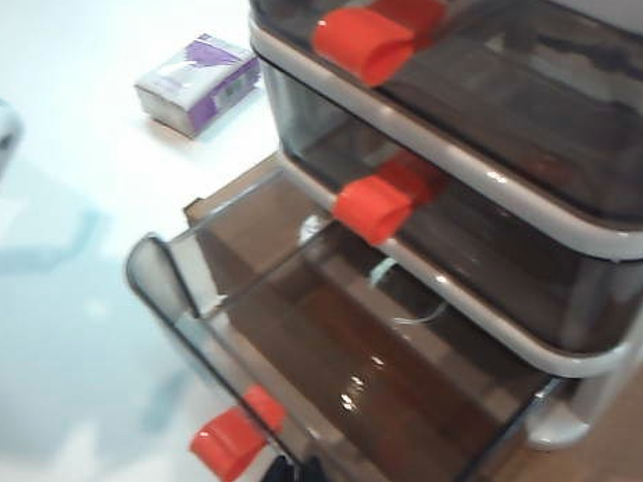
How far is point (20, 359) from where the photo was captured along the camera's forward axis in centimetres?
34.5

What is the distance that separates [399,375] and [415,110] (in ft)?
0.34

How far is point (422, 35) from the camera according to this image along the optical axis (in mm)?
126

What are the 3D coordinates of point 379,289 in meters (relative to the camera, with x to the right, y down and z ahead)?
(0.022, 0.018, 0.235)

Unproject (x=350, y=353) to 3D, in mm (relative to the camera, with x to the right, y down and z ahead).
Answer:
(10, 40, 224)

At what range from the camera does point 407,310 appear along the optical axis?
227 mm

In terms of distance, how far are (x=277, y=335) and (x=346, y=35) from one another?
0.13 m

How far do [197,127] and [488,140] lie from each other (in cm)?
33.5

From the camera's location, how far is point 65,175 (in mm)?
432

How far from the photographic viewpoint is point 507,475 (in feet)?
0.62

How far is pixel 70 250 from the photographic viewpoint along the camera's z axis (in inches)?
15.34

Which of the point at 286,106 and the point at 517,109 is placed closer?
the point at 517,109

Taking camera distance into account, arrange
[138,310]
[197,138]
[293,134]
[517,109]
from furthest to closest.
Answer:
1. [197,138]
2. [138,310]
3. [293,134]
4. [517,109]

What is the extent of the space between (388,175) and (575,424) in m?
0.10

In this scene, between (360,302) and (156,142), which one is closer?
(360,302)

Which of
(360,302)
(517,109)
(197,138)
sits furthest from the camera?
(197,138)

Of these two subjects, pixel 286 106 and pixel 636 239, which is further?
pixel 286 106

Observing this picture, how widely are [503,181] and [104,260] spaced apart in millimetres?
302

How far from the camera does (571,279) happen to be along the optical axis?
14.0 cm

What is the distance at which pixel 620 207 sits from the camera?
0.11 metres

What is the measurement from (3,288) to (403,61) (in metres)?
0.32

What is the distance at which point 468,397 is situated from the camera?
0.20 metres

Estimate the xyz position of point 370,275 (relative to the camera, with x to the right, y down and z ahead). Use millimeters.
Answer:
(18, 13, 239)
